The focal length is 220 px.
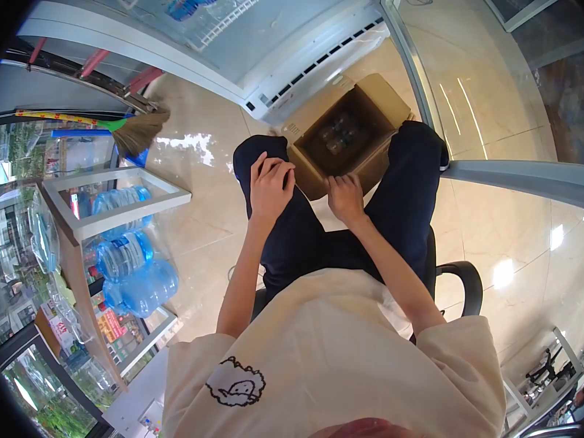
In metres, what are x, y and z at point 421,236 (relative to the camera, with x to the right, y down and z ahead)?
(0.282, 0.039, 0.432)

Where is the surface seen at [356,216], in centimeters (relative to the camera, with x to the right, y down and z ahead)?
(14.8, -0.7, 50.1)

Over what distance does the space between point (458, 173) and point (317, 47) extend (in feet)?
1.723

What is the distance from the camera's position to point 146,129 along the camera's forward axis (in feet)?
3.328

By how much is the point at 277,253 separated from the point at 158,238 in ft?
3.448

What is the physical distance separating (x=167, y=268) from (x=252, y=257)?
1.053 metres

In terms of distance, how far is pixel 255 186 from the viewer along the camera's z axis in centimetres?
45.5

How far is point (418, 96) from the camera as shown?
1.556ft

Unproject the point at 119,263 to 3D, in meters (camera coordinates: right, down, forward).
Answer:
(-0.947, 0.243, 0.940)

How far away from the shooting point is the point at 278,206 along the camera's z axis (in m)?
0.457

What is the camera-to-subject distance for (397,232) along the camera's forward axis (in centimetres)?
42.4

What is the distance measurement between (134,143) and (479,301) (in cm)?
167.9

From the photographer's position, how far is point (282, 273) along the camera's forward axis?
20.51 inches

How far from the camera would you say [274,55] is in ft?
1.749

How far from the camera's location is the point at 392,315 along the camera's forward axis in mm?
415

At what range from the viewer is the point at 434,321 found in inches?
11.52

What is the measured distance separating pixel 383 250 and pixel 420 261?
0.105 metres

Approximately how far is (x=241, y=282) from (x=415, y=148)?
17.28 inches

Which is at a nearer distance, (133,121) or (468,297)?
(468,297)

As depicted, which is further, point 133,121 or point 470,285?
point 133,121
